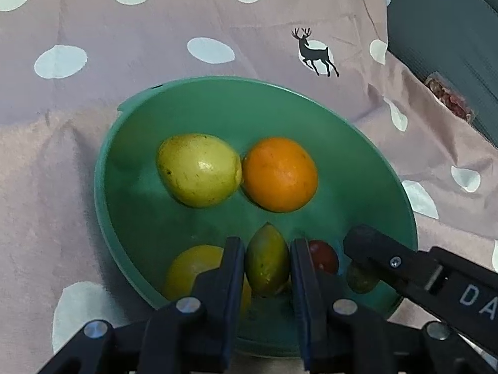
### If a radar at the camera scanned the scene, which of the yellow pear or the red snack packet at <449, 99> would give the shorter echo delay?
the yellow pear

### If the red snack packet at <449, 99> were nudged toward the picture's centre line, which way would it travel, right or left?
left

### Between the red fruit at <325, 253> and the red snack packet at <449, 99>, which has the smaller pixel column number, counting from the image's left edge: the red snack packet at <449, 99> or the red fruit at <325, 253>?
the red fruit

